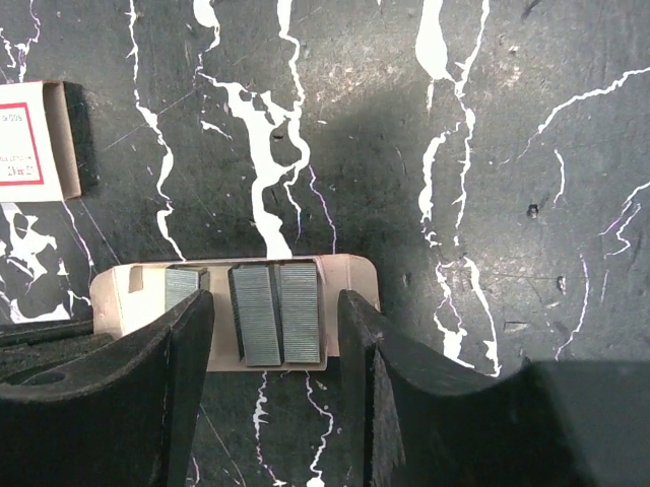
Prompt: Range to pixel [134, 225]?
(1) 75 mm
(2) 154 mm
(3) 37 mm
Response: 2

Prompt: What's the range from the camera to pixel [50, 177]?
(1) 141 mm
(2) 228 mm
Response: 1

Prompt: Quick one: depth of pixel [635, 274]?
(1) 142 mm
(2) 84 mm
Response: 1

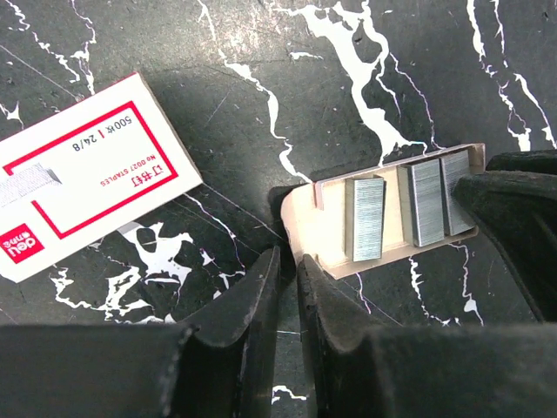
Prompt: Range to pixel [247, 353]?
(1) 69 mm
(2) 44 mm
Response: 1

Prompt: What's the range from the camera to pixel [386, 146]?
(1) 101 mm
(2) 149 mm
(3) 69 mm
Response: 2

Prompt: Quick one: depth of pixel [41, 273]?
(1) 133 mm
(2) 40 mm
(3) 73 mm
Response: 1

